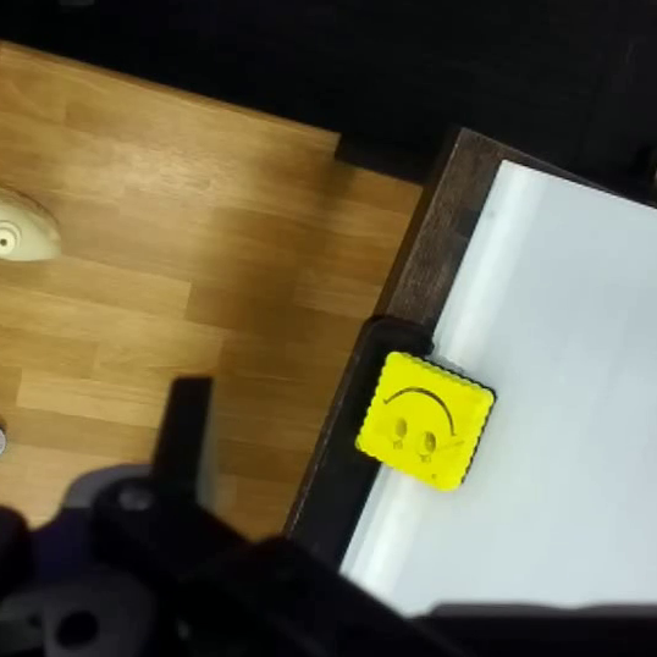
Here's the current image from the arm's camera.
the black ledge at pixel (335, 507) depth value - 45.5 centimeters.
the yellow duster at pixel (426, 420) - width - 5.2 centimeters.
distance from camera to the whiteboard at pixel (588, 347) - 39.7 centimeters.
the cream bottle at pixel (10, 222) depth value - 49.3 centimeters.
